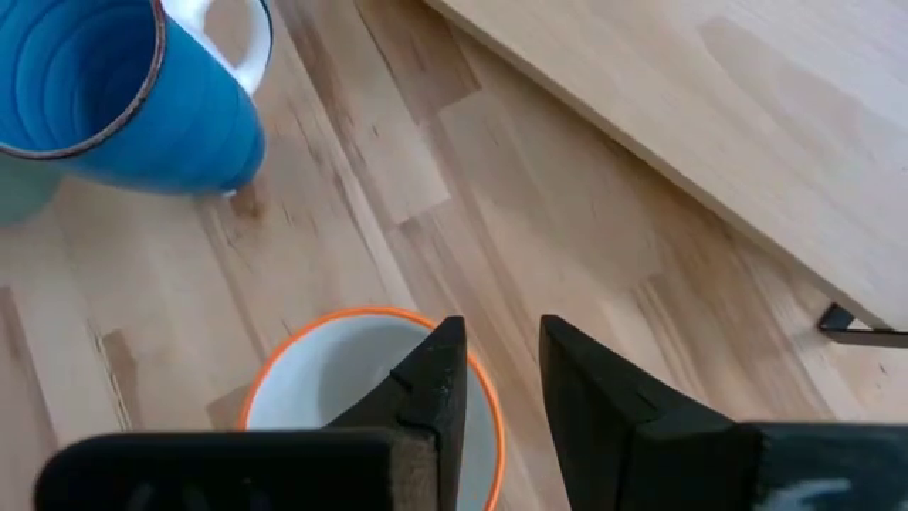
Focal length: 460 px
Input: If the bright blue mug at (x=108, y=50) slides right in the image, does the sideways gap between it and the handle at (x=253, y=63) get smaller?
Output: yes
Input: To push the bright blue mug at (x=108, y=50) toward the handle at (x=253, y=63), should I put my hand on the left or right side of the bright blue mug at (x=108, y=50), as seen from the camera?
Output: left
